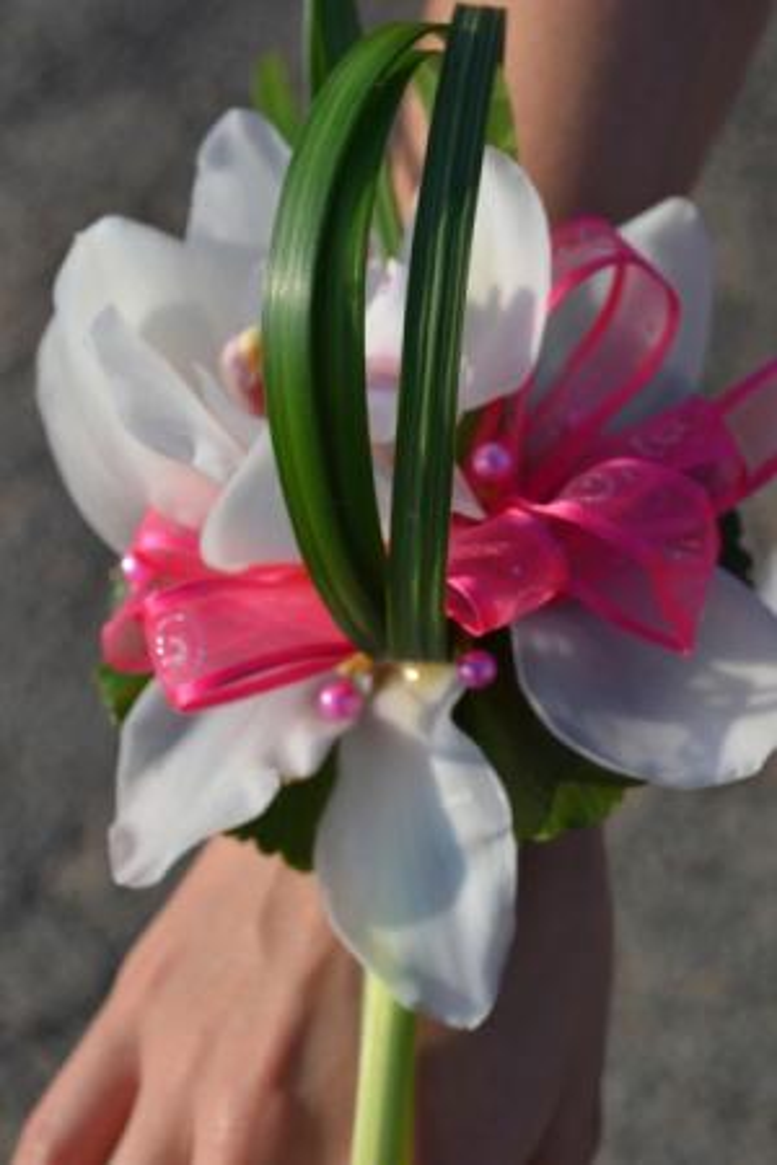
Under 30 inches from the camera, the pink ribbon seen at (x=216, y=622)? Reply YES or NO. YES.
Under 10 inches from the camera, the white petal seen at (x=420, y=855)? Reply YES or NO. NO.
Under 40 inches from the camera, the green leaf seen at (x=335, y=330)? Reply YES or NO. YES.
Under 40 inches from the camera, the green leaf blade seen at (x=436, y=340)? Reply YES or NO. YES.
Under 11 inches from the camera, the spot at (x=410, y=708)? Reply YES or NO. NO.
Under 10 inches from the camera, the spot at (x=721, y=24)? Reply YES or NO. NO.
